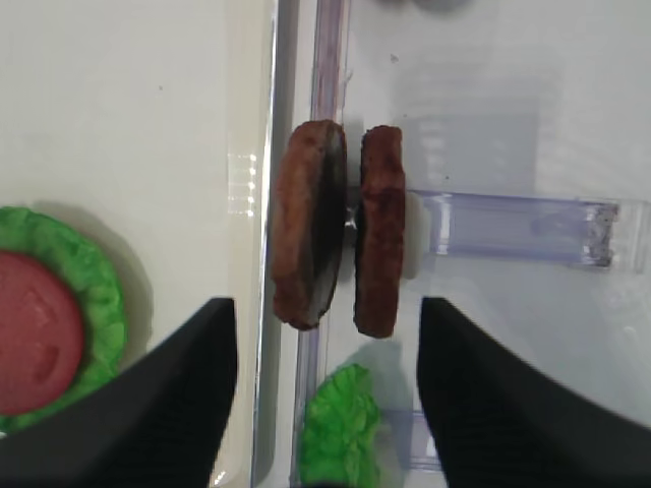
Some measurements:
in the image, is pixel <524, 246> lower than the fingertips no
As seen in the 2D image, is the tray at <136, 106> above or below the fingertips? above
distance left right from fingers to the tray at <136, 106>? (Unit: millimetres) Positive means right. -100
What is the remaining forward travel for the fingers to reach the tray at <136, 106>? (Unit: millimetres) 166
